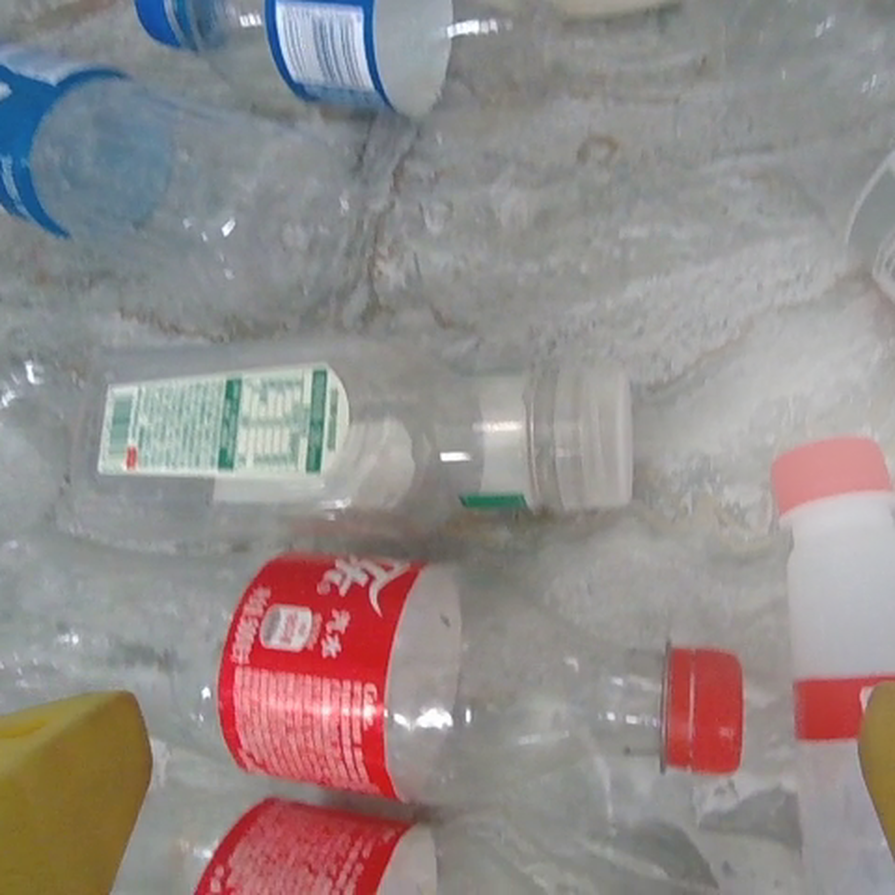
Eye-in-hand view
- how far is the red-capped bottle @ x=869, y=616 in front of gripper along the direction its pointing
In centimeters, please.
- 7cm
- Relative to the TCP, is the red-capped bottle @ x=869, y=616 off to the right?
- yes
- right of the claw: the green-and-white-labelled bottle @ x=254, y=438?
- no
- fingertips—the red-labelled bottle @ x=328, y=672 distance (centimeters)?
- 9cm
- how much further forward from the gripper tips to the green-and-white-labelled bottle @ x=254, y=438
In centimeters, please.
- 11cm
